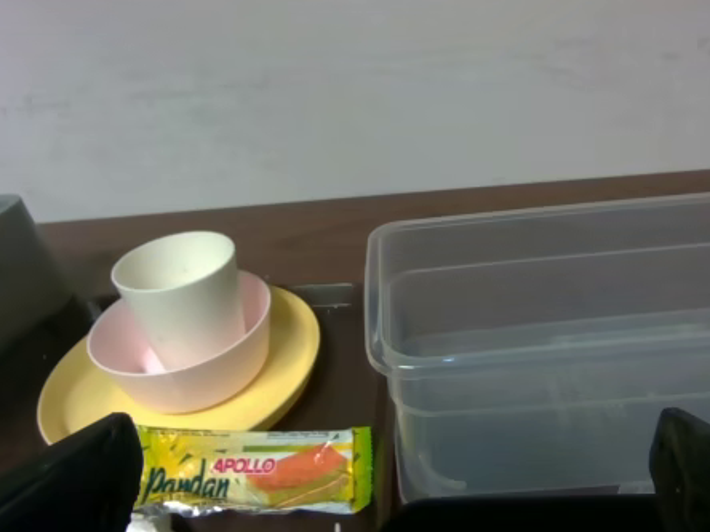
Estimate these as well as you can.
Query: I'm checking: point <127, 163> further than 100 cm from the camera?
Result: no
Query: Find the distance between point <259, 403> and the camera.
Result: 33.1 cm
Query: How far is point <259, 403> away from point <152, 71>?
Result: 41.0 cm
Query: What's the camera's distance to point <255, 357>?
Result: 34.2 cm
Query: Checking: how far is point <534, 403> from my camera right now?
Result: 21.8 cm
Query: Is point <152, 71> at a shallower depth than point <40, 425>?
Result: no
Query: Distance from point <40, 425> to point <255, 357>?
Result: 13.0 cm
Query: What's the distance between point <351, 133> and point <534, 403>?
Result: 42.9 cm
